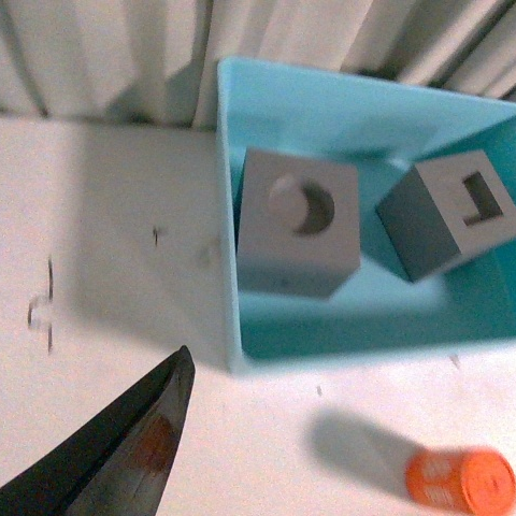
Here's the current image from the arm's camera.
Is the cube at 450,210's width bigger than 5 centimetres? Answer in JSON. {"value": true}
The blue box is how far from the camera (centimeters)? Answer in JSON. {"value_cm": 42.3}
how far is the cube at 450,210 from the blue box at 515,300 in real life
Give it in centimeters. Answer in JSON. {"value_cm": 14.4}
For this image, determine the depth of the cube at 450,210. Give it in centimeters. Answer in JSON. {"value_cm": 34.1}
